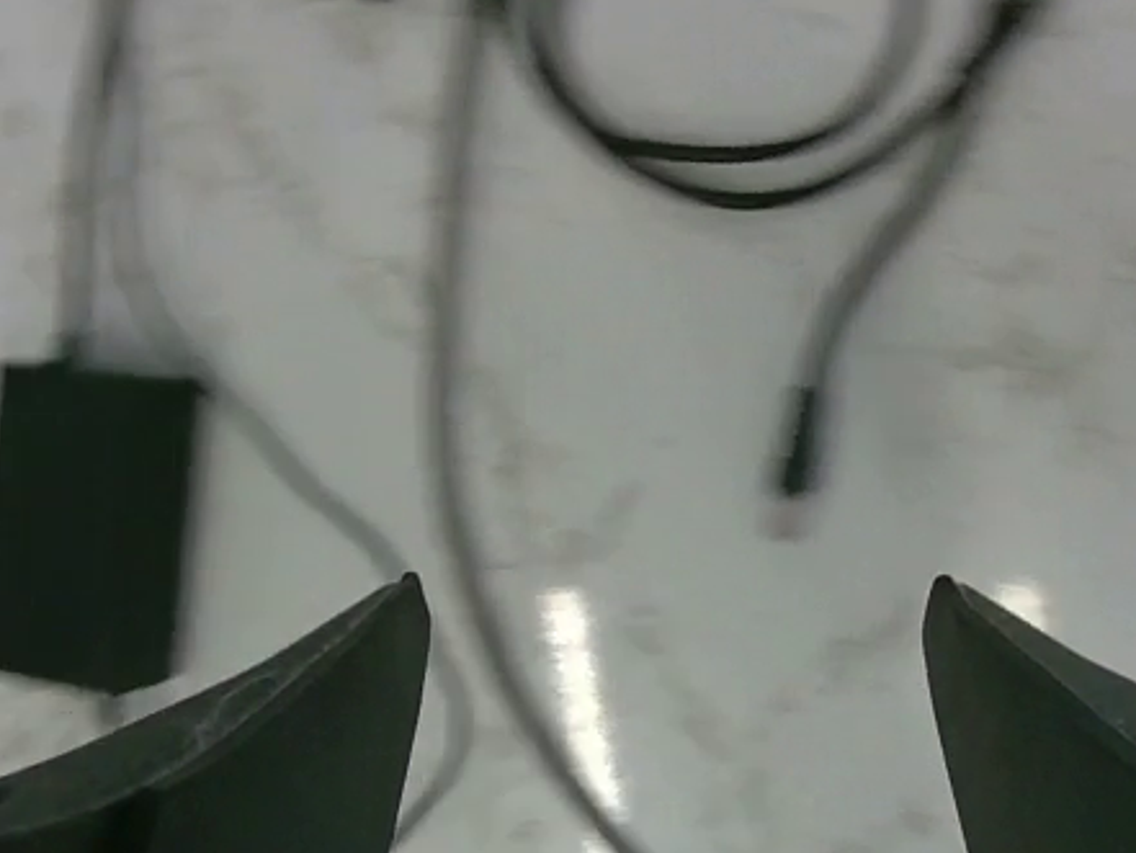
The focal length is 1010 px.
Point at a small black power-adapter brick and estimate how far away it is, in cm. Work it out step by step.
Position in the image: (91, 447)
Edges: (69, 683), (100, 372)
Apparent size = sqrt((100 - 69)**2 + (683 - 372)**2) = 313 px
True size ~ 10.0 cm
Depth = focal length * true size / apparent size = 1010 * 10.0 / 313 = 32.3 cm
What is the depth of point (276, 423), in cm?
34.6
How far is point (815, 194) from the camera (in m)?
0.307
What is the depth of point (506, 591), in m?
0.328
